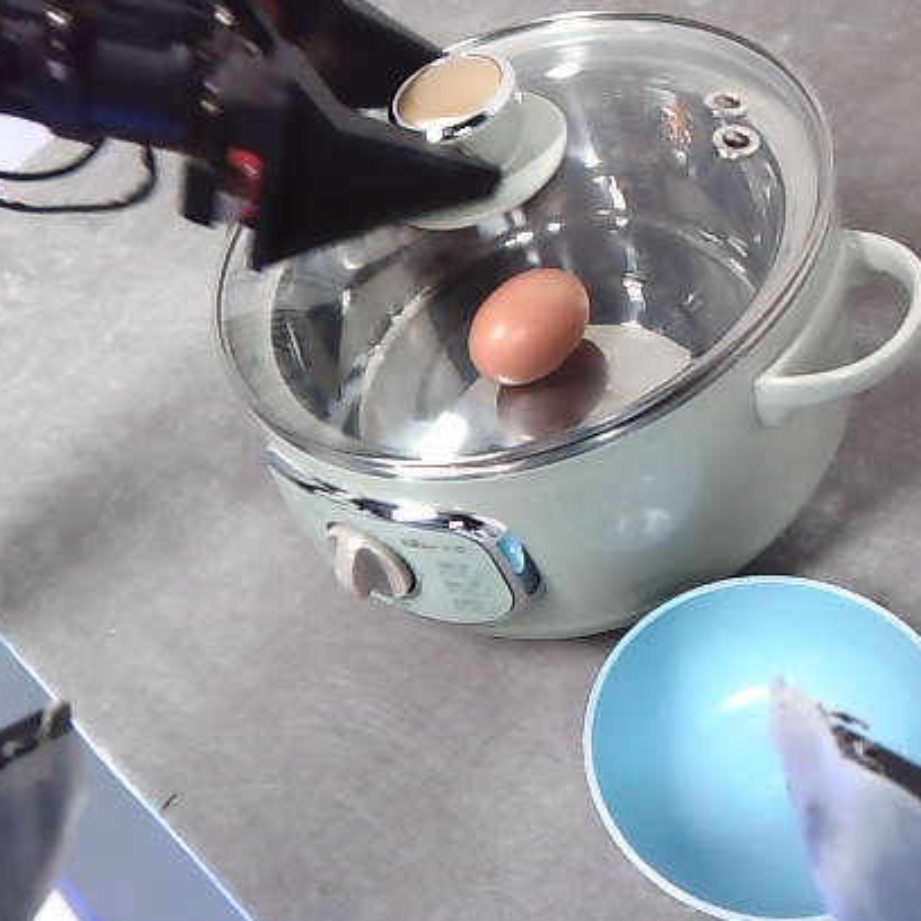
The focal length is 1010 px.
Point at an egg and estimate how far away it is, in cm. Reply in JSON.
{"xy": [529, 323], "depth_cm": 43.0}
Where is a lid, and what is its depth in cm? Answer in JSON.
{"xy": [685, 199], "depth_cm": 43.2}
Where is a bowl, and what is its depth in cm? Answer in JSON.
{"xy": [685, 768], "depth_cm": 38.0}
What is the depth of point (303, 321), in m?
0.45
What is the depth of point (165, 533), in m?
0.56
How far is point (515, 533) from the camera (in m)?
0.35
